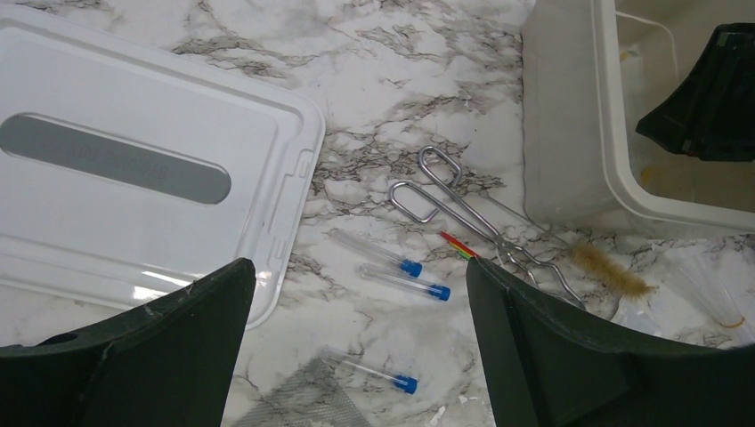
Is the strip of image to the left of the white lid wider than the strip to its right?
No
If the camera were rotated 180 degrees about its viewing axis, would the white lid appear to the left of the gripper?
No
